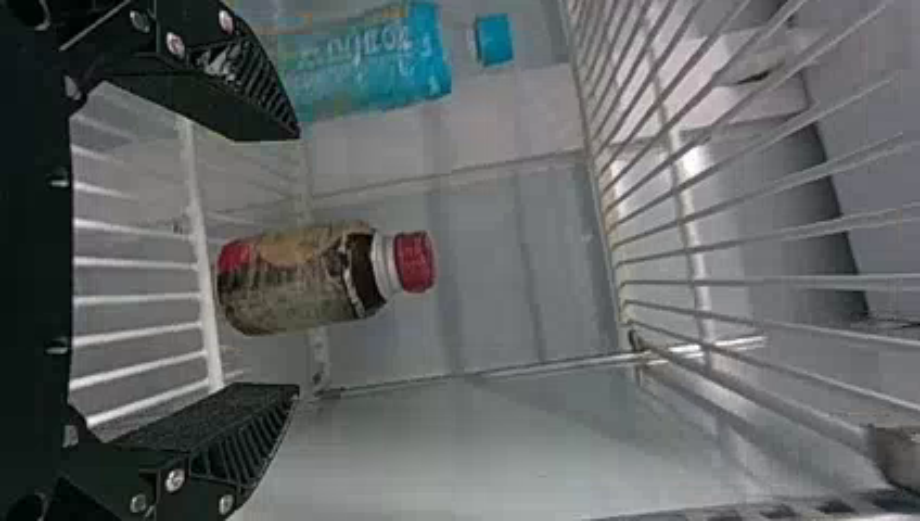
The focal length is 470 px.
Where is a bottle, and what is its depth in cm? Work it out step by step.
Position in the image: (309, 276)
Edges: (217, 293), (433, 256)
Apparent span = sqrt((433 - 217)^2 + (293 - 256)^2) = 219 px
True span: about 13.1 cm
Depth = focal length * true span / apparent span = 470 * 13.1 / 219 = 28.1 cm
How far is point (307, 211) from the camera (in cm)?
45.2
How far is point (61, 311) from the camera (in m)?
0.080
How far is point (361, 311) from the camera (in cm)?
28.4
